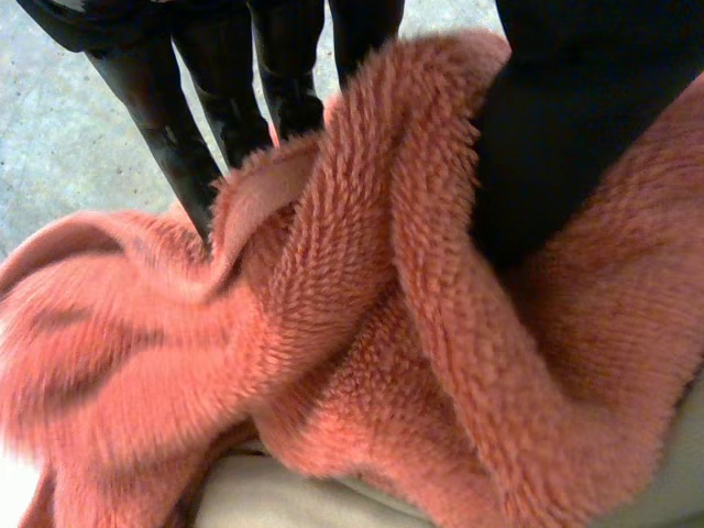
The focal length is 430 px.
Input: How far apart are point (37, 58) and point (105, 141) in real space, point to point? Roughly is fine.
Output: Roughly 0.09 m.
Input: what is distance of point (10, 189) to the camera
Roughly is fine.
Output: Roughly 0.40 m.
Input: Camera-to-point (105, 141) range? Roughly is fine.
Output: Roughly 0.42 m.
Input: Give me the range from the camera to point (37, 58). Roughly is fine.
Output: Roughly 0.40 m.
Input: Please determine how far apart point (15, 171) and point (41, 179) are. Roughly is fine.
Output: Roughly 0.02 m.
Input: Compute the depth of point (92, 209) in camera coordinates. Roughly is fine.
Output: Roughly 0.42 m.
